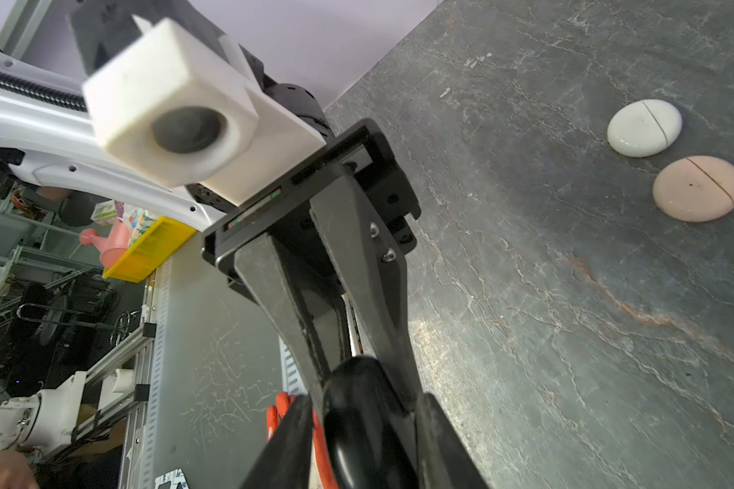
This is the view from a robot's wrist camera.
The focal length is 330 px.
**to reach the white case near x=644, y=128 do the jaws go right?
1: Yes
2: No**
1: Yes

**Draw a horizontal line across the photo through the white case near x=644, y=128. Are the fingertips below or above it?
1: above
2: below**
2: below

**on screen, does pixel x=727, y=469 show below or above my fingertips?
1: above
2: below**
2: below

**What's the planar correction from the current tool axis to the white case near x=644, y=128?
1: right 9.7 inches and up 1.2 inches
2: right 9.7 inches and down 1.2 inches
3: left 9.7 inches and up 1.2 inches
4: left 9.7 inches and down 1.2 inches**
1: right 9.7 inches and up 1.2 inches

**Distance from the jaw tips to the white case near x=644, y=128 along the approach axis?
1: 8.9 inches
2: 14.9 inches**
1: 8.9 inches

